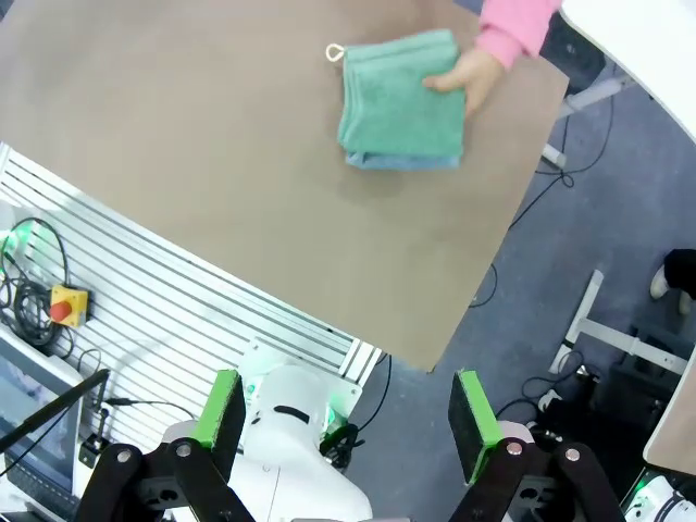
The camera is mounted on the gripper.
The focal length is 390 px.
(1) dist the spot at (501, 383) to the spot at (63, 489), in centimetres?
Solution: 166.2 centimetres
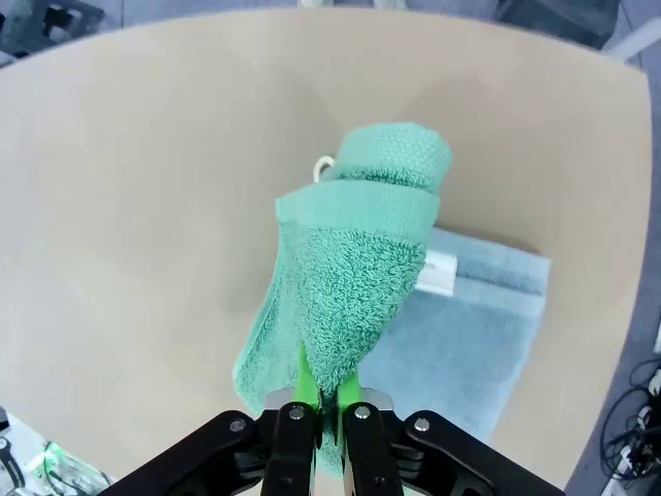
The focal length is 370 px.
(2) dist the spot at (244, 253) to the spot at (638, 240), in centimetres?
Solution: 37.0 centimetres
